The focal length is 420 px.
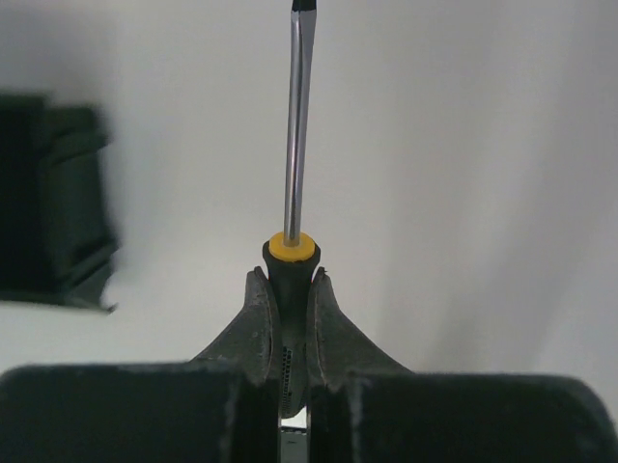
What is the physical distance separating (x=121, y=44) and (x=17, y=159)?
114mm

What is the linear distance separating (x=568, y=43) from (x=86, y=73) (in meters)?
0.366

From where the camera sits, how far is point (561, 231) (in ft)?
1.172

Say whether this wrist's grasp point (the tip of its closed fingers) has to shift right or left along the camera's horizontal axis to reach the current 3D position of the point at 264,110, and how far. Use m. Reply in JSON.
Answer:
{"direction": "left", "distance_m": 0.031}

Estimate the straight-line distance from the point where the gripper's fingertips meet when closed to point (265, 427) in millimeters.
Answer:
97

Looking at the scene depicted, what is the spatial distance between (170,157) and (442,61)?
0.744 ft

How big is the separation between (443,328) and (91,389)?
1.288 ft

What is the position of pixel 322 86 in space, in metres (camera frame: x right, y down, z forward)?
(0.010, -0.112, 0.321)

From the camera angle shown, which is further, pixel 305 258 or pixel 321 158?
pixel 321 158

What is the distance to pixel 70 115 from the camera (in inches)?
11.92

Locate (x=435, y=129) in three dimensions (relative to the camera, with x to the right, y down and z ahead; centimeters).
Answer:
(10.0, -8.1, 33.1)

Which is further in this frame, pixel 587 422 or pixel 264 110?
pixel 264 110

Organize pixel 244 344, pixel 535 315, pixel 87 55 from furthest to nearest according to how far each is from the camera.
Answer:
pixel 535 315 > pixel 87 55 > pixel 244 344

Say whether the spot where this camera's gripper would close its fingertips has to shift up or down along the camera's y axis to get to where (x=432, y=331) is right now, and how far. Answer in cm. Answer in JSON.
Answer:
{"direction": "down", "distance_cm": 7.7}

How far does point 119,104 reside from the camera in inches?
12.84

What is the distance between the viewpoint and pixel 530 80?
31.7 cm

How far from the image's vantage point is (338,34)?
1.013 feet

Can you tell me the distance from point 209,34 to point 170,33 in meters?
0.029

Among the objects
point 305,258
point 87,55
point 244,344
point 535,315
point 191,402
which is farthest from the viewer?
point 535,315

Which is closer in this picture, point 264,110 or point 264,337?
point 264,337

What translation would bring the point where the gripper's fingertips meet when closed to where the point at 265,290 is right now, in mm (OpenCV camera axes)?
(-8, 0, -32)

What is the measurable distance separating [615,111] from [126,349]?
0.471m

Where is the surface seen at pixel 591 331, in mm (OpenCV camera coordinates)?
(263, 93, 389)

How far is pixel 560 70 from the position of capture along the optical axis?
1.032ft

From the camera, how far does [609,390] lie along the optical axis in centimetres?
41.1

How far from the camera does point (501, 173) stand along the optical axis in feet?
1.120

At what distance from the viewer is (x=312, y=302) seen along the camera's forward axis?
0.110 meters
